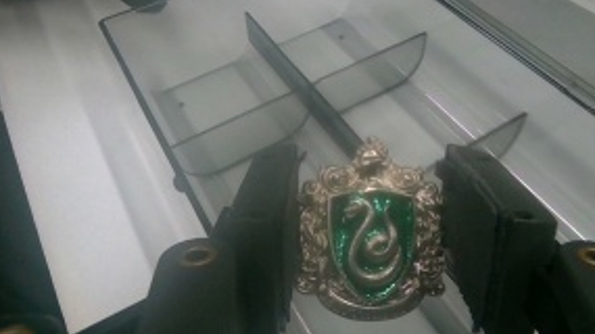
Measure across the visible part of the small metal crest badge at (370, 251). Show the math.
Real span ≈ 3.7 cm
Opposite edges: (370, 138), (370, 318)
Span in pixels = 318 - 138 = 180 px
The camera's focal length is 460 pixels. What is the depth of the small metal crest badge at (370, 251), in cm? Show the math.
Distance = focal length · real span / span in pixels = 460 · 3.7 / 180 = 9.5 cm
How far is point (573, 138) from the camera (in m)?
0.192
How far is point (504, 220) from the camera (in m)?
0.072
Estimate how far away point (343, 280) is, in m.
0.090
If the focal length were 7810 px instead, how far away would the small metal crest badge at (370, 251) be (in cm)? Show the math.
Distance = focal length · real span / span in pixels = 7810 · 3.7 / 180 = 160.5 cm
